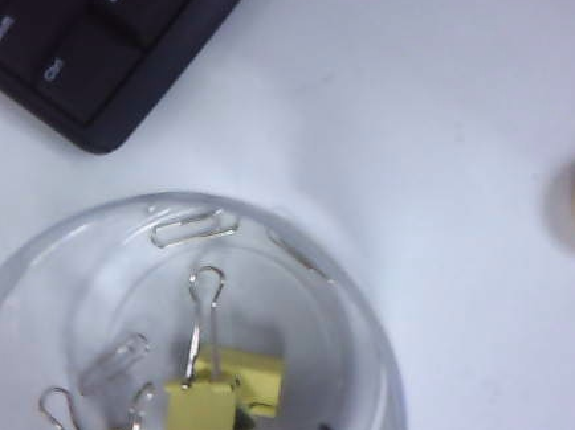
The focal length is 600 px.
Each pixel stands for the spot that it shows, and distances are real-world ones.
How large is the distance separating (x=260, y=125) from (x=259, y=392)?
0.266 ft

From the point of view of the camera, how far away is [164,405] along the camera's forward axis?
18.8 cm

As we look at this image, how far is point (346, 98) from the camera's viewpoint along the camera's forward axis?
0.609ft

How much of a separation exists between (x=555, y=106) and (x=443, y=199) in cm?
4.2

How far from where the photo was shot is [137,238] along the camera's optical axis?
189 millimetres

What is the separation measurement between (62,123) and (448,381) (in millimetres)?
137

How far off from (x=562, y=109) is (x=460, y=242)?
4.9 centimetres

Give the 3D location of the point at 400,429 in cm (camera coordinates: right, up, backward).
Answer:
(3.4, -6.4, -18.3)

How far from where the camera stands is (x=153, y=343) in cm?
18.8

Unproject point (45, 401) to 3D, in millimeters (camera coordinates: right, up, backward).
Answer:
(-77, -59, -190)

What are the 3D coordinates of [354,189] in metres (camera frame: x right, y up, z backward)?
(0.021, 0.008, -0.185)

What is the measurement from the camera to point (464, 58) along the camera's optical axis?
18.3cm

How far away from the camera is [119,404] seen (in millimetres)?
189

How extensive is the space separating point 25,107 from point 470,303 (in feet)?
0.474

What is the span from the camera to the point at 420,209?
0.184m

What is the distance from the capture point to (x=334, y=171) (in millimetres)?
186

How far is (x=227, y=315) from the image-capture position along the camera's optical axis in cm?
18.7

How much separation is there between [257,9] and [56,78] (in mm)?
65
